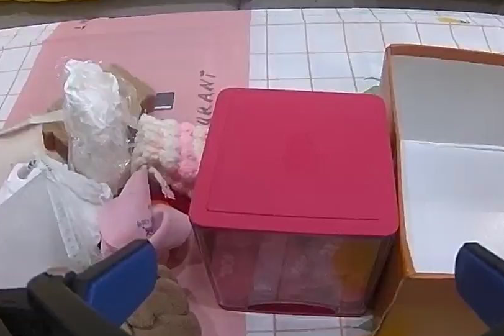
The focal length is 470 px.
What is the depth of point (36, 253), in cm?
30.5
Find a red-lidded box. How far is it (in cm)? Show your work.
Position in the image: (295, 194)
Endpoints: (193, 197), (397, 207)
Span in the image = sqrt((397 - 193)^2 + (207 - 197)^2) = 204 px
True span: about 11.9 cm
Distance = focal length * true span / span in the image = 470 * 11.9 / 204 = 27.4 cm
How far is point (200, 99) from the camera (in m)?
0.502
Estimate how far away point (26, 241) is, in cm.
30.6
